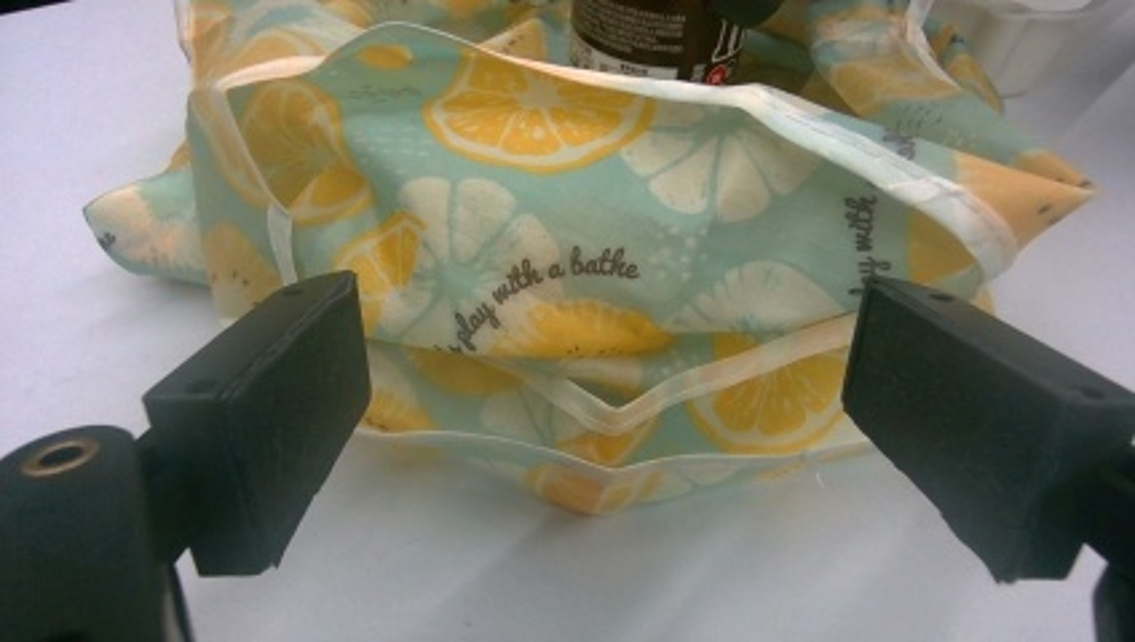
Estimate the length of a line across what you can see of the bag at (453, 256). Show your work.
Physical size ≈ 21.6 cm
Endpoints: (113, 256), (1010, 256)
Size in the image = 1010 - 113 = 897 px
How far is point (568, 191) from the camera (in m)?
0.12
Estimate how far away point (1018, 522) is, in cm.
6.9
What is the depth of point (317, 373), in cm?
8.2
